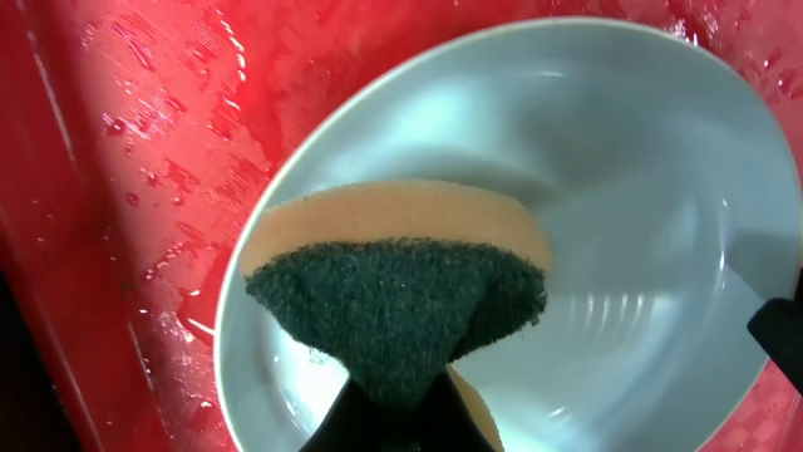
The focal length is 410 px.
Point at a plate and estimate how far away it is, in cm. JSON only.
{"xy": [581, 114], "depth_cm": 11.5}
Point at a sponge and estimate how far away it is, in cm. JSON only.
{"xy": [394, 268], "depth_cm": 6.7}
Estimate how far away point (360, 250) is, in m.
0.068
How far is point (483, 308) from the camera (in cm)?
6.9
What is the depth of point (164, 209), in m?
0.111
